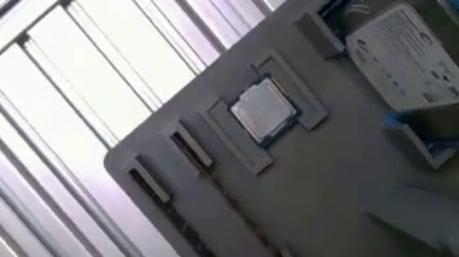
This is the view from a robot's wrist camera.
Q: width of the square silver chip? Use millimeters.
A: about 33 mm
